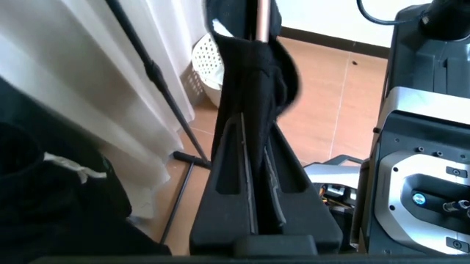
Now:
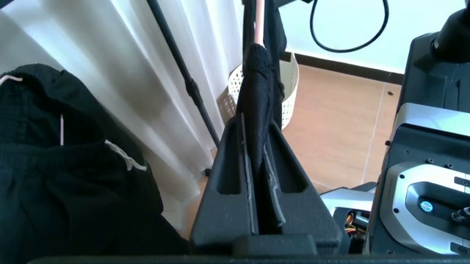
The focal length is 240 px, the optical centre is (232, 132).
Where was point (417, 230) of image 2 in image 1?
[413, 227]
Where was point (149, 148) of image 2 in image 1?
[108, 142]
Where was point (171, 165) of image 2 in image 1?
[135, 155]
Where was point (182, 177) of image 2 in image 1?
[149, 166]
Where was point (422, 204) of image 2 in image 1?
[415, 197]
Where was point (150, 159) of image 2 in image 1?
[109, 153]
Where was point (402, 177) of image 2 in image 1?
[396, 170]
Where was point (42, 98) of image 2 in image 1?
out of view
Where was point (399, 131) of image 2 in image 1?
[390, 118]
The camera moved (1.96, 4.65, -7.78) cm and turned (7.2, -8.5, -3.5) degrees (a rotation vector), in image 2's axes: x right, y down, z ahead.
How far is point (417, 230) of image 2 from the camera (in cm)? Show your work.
Same point in image 1: (413, 227)
Lens distortion: small
Without the rotation = (413, 227) rotated by (-7.2, 8.5, 3.5) degrees = (484, 296)
Shift in x = 484 - 417 = 67 px
Pixels from centre = 484 - 232 = 252 px
Depth = (focal length * move right - pixels from centre * move ahead) / shift = (240 * 1.96 - 252 * (-7.78)) / 67 = (470.4 - (-1960.56)) / 67 = 2430.96 / 67 = 36.3 cm
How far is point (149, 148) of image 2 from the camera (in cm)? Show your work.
Same point in image 1: (108, 142)
Lens distortion: small
Without the rotation = (108, 142) rotated by (-7.2, 8.5, 3.5) degrees = (148, 165)
Shift in y = 165 - 148 = 17 px
Pixels from centre = 165 - 132 = 33 px
Depth = (focal length * move down - pixels from centre * move ahead) / shift = (240 * 4.65 - 33 * (-7.78)) / 17 = (1116 - (-256.74)) / 17 = 1372.74 / 17 = 80.7 cm
